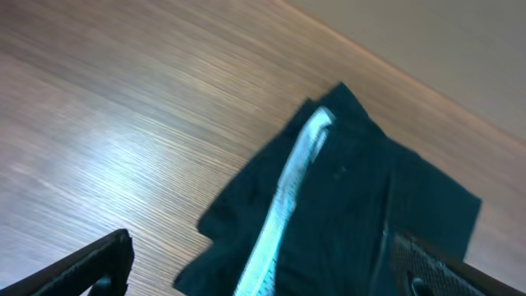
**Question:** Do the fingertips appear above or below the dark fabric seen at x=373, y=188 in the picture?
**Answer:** The fingertips appear below the dark fabric seen at x=373, y=188 in the picture.

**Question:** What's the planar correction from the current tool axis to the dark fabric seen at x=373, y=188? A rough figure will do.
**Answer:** Aligning the claw with the dark fabric seen at x=373, y=188 in the end effector's frame takes 14 cm to the right and 12 cm down.

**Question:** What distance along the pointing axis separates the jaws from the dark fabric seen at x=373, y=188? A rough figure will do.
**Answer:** The along-axis distance from the fingertips to the dark fabric seen at x=373, y=188 works out to 20 cm.

